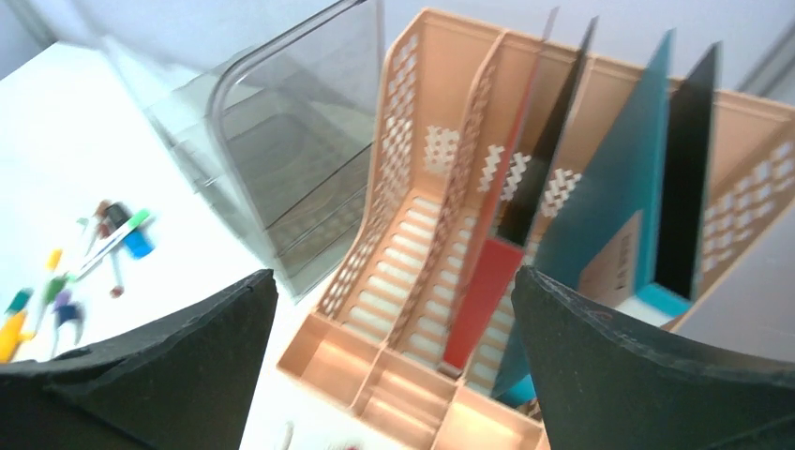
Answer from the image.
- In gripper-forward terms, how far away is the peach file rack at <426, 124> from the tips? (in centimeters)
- ~34.1 cm
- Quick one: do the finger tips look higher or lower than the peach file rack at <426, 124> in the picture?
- lower
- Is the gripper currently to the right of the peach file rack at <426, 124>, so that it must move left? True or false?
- false
